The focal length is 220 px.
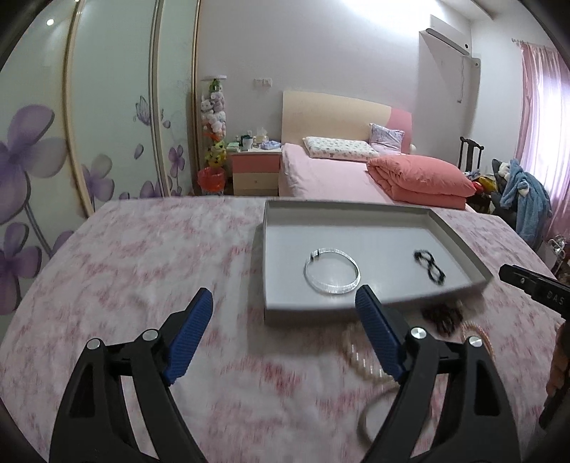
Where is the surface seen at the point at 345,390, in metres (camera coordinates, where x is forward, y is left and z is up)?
(0.143, -0.051, -0.133)

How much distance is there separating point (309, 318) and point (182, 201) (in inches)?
13.71

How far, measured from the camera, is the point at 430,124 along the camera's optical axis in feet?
6.734

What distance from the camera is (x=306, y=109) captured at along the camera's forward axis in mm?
1917

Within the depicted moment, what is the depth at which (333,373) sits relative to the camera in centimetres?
15.8

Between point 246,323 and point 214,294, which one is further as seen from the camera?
point 214,294

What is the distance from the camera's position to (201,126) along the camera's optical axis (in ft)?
6.118

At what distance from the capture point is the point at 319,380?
0.152m

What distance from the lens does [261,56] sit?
64.04 inches

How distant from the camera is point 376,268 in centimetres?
27.3

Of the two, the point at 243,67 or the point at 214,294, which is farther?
the point at 243,67

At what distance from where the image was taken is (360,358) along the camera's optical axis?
0.169 metres

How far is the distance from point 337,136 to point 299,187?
3.821 ft

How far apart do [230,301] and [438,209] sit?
52.5cm

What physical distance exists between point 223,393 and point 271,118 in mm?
2256

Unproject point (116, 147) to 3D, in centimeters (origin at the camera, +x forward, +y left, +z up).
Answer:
(80.8, 84.7, 42.1)

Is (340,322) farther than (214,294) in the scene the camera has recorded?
No
